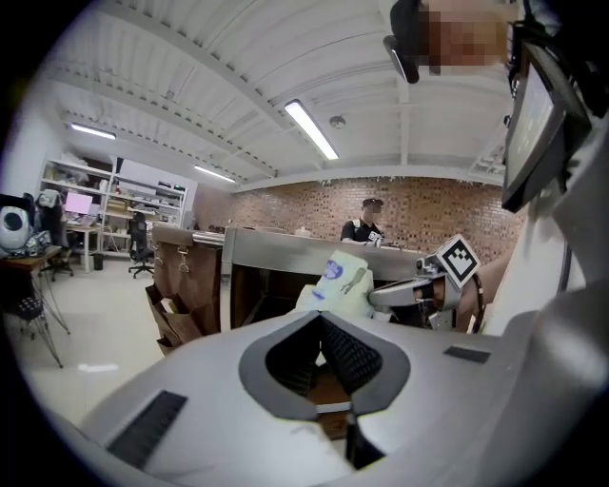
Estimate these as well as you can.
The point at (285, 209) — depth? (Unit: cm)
308

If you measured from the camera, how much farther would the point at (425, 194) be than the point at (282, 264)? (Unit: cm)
158

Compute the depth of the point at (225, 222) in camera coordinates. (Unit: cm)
411

